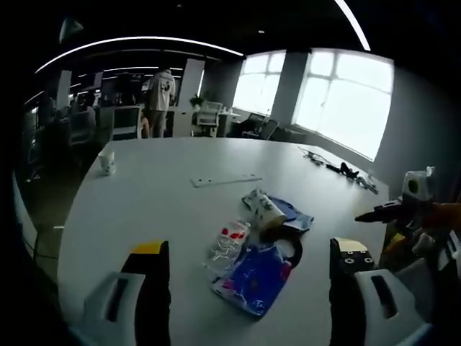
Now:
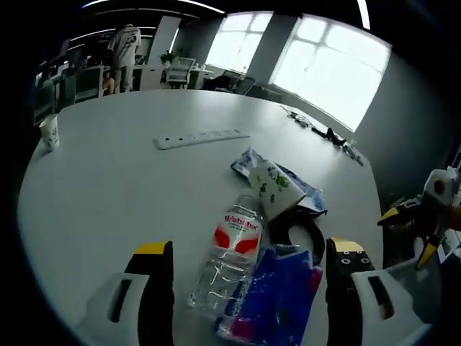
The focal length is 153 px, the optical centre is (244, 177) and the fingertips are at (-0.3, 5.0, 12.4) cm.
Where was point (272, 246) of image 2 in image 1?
[257, 245]
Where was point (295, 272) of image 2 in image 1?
[269, 262]
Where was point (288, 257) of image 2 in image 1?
[264, 251]
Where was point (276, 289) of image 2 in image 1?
[253, 268]
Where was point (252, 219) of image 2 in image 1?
[243, 225]
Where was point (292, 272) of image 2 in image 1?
[266, 262]
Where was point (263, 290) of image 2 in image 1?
[244, 269]
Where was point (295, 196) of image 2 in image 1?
[275, 215]
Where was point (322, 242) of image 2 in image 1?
[301, 251]
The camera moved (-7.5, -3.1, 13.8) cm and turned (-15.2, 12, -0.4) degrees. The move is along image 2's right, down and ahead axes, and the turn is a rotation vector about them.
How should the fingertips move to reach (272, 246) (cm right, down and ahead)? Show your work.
Same point in image 1: (257, 245)
Lens distortion: small
Corrected for the turn = (257, 245) rotated by (15.2, -12, 0.4) degrees = (225, 201)
Shift in x = 225 - 272 = -47 px
Pixels from centre = 225 - 244 = -19 px
Depth = (focal length · move right - pixels from centre · move ahead) / shift = (153 · (-7.5) - (-19) · 13.8) / (-47) = (-1147.5 - (-262.2)) / (-47) = -885.3 / (-47) = 18.8 cm
Right of the camera ≈ 3.8 cm
Down from the camera ≈ 9.4 cm
Offset = (right, down, depth) - fingertips = (3.8, 9.4, 18.8) - (-0.3, 5.0, 12.4) = (4.1, 4.4, 6.4) cm
Would closing now pinch that exact spot? no
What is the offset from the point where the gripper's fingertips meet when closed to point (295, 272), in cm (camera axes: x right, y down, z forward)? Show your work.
Same point in image 1: (269, 262)
Lens distortion: too large to triangulate
Depth ≈ 14.9 cm
Right of the camera ≈ 6.1 cm
Down from the camera ≈ 11.4 cm
Offset = (right, down, depth) - fingertips = (6.1, 11.4, 14.9) - (-0.3, 5.0, 12.4) = (6.4, 6.4, 2.5) cm
Would closing now pinch that exact spot? no
